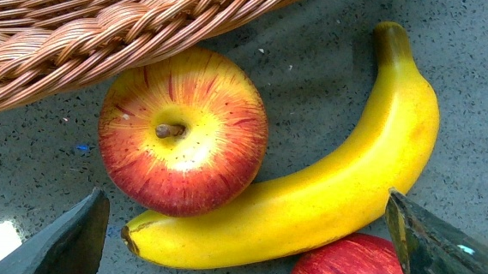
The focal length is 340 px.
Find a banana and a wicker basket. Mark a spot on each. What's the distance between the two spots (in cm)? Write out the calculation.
Banana: pixel (292, 214), depth ≈ 17.1 cm
Wicker basket: pixel (54, 5), depth ≈ 16.7 cm
Gap in the image plane ≈ 15.7 cm
Depth gap = 17.1 − 16.7 = 0.4 cm
Distance = √(gap in the image plane² + depth gap²) = √(15.7² + 0.4²) = 15.7 cm
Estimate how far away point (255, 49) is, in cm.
20.1
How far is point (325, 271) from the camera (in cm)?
16.8
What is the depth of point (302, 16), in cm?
20.5
